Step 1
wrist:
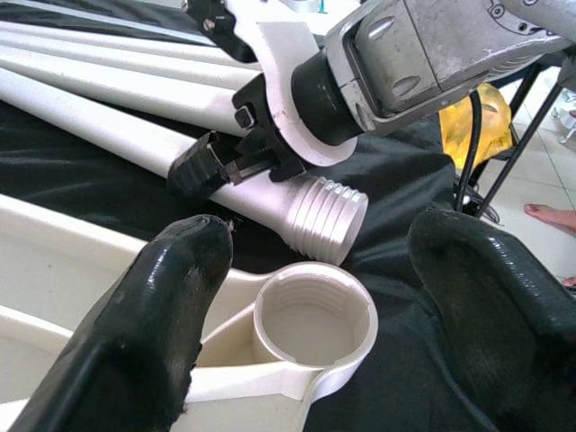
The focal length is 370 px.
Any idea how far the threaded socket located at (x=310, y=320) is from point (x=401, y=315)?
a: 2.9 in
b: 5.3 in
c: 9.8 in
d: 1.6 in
a
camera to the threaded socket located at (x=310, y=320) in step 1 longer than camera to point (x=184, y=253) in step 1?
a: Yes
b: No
a
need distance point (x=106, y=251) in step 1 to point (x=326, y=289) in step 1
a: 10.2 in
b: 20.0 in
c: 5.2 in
c
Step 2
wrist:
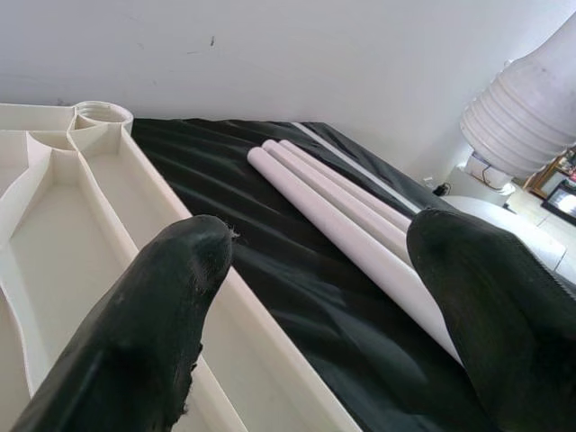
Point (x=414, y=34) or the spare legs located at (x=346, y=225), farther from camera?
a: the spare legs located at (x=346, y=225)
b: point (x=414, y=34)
b
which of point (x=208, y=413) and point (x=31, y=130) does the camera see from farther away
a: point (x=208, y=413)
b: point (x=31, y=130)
b
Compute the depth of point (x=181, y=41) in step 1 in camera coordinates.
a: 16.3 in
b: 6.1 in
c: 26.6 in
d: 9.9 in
a
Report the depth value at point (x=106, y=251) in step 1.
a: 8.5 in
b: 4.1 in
a
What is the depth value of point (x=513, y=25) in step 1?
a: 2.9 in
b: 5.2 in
b
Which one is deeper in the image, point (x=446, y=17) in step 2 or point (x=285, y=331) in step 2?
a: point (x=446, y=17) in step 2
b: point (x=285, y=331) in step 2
a
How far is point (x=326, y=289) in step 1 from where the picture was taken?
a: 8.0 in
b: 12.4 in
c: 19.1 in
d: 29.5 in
a
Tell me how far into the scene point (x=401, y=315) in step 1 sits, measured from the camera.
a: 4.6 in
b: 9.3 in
b
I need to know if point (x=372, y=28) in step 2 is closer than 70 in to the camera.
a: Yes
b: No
a
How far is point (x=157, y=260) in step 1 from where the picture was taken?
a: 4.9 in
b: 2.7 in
b
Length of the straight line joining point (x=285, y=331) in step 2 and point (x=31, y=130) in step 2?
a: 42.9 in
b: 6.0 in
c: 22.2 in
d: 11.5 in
d
